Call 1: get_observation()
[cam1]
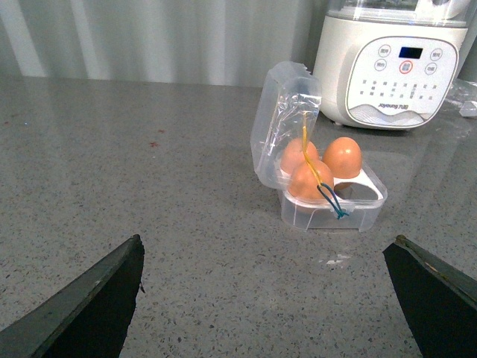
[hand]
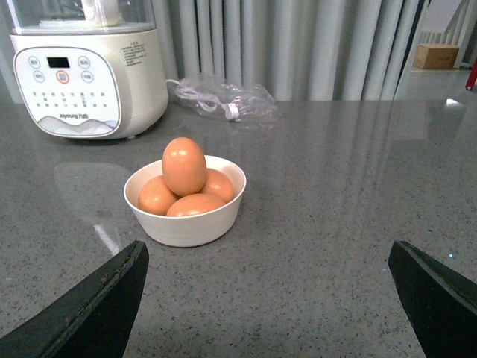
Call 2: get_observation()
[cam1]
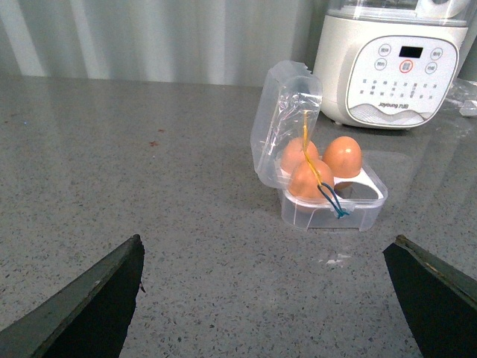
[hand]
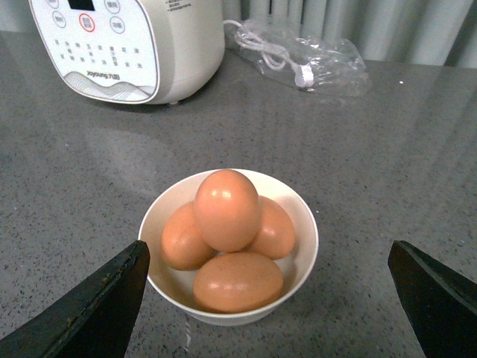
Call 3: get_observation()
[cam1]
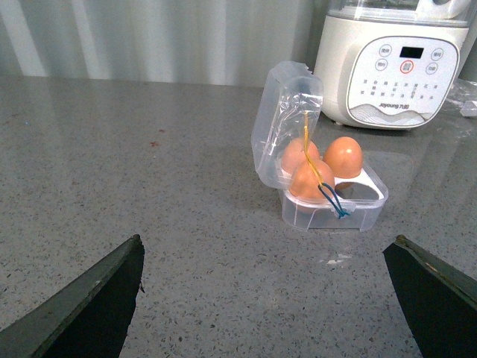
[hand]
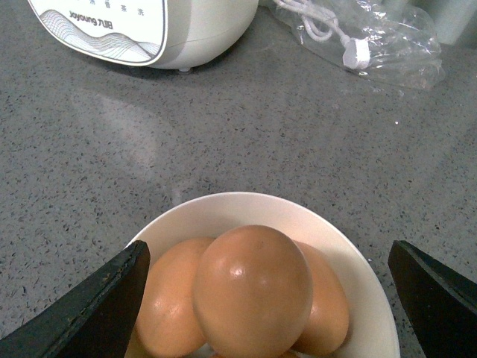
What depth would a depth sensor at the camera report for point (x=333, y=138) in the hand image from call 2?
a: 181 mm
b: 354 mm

b

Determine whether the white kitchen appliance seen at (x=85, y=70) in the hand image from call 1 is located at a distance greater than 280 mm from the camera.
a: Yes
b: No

a

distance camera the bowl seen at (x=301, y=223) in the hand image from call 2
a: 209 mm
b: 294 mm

a

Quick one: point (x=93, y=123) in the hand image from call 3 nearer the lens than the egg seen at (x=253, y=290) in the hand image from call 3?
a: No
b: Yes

a

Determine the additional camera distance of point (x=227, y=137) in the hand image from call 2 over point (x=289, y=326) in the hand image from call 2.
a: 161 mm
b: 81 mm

a

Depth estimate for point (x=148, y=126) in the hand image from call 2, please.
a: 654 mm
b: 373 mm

b

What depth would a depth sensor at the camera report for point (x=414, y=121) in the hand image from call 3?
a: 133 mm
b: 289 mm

b

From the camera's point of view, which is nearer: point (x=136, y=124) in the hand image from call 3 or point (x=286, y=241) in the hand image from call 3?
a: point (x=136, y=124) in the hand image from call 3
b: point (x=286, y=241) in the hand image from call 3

b

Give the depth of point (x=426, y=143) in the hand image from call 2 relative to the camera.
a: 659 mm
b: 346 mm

b

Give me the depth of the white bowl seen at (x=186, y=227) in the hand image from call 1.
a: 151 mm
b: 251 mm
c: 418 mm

b

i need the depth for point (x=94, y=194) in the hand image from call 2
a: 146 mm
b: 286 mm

b

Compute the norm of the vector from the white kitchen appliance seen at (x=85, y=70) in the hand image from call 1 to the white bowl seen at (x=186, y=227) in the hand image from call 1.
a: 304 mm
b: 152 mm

a

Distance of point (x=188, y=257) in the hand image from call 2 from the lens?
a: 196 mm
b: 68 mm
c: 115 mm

a

